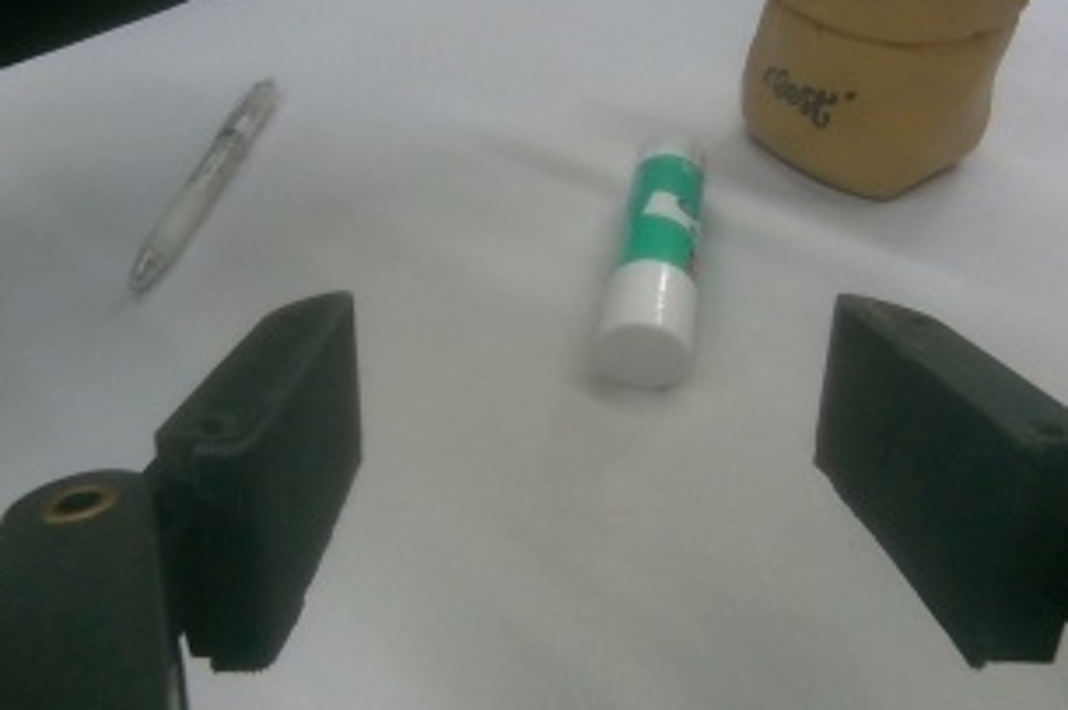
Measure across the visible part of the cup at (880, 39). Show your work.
Actual span ≈ 7.5 cm
Endpoints: (768, 1), (993, 78)
Apparent span = √((993 − 768)² + (78 − 1)²) = 238 px
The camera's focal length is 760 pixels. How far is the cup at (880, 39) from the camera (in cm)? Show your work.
Distance = focal length × actual span ÷ apparent span = 760 × 7.5 ÷ 238 = 23.9 cm
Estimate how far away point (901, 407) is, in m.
0.084
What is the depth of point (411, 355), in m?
0.230
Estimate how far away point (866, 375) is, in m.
0.090
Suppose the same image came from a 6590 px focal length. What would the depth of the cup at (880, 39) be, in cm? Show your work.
Distance = focal length × actual span ÷ apparent span = 6590 × 7.5 ÷ 238 = 207.7 cm
